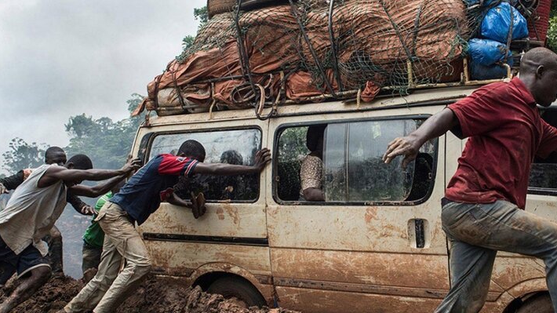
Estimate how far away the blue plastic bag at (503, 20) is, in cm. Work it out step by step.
Opposite edges: (478, 29), (528, 29)
Physical size ≈ 35.5 cm
Size in pixels = 528 - 478 = 50 px
Focal length ≈ 560 px
Distance from the camera = focal length · physical size / size in pixels = 560 · 35.5 / 50 = 397.6 cm
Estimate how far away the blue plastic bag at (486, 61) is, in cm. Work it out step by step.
Opposite edges: (467, 59), (511, 59)
Physical size ≈ 30.8 cm
Size in pixels = 511 - 467 = 44 px
Distance from the camera = focal length · physical size / size in pixels = 560 · 30.8 / 44 = 392.0 cm
